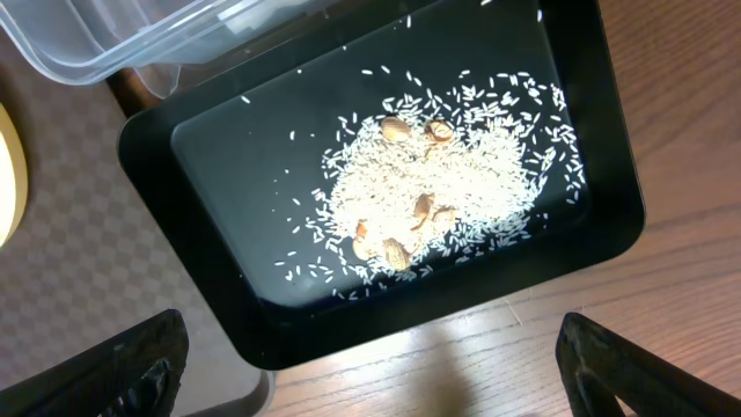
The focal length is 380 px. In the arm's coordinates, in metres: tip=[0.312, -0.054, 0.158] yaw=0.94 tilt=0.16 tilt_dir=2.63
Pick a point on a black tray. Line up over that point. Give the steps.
Black tray: pixel (204, 166)
Spot straight below the gripper: (372, 193)
Offset right in the picture ~ -0.115 m
Offset up in the picture ~ 0.018 m
Picture right, in the arm's axes = (cos(yaw), sin(yaw)) = (cos(0.94), sin(0.94)) = (0.590, 0.808)
Picture up, in the arm's axes = (-sin(yaw), cos(yaw)) = (-0.808, 0.590)
Move = offset right * picture right + offset up * picture up = -0.115 * (0.590, 0.808) + 0.018 * (-0.808, 0.590) = (-0.082, -0.082) m
New position = tip + move = (0.312, -0.054) + (-0.082, -0.082) = (0.230, -0.136) m
Length of the move = sqrt((-0.082)**2 + (-0.082)**2) = 0.116 m
Lined up before the move (within 0.02 m)? 0.116 >= 0.02, so no
